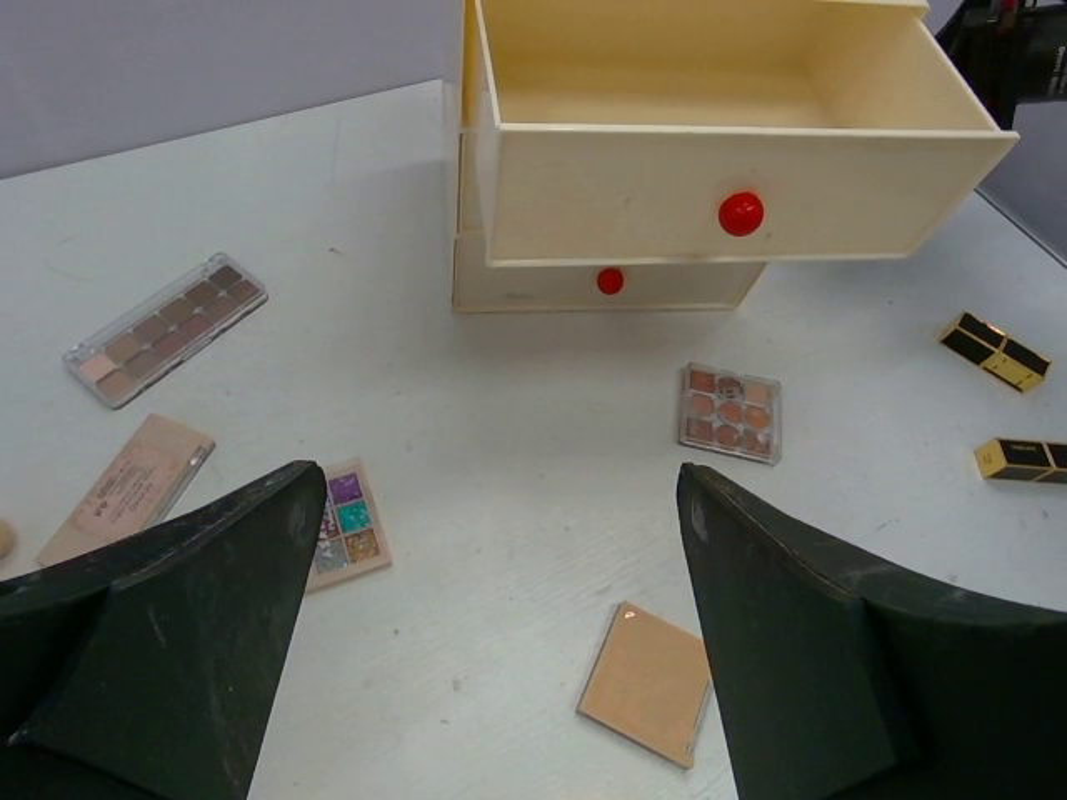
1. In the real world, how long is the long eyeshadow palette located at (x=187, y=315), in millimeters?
approx. 131 mm
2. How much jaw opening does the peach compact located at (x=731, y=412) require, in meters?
approx. 0.071 m
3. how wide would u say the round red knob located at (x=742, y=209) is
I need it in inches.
approx. 0.8 in
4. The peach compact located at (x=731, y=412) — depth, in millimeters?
approx. 467 mm
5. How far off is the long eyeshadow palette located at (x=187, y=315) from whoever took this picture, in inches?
approx. 18.0 in
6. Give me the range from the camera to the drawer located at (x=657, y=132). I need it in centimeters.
approx. 25.1 cm
